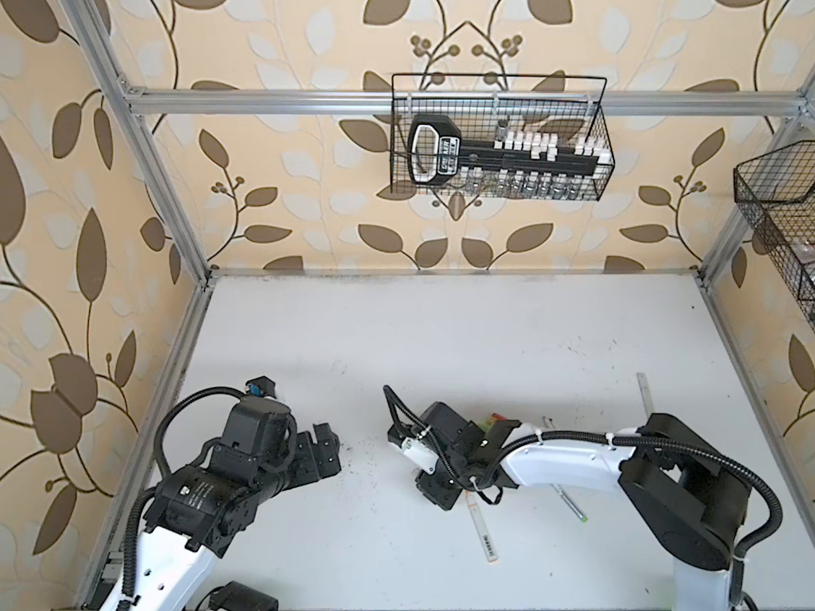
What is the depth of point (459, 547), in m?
0.850
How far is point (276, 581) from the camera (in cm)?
83.4
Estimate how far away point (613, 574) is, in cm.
82.1
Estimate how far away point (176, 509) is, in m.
0.496
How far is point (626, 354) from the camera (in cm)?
109.7
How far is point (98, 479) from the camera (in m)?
0.899
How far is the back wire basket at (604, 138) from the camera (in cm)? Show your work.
Opposite edges: (602, 201), (605, 74)
True span ≈ 21.5 cm
Apparent span = sqrt((605 - 602)^2 + (201 - 74)^2) = 127 px
Focal length ≈ 530 px
Distance = focal length * true span / apparent span = 530 * 21.5 / 127 = 89.7 cm
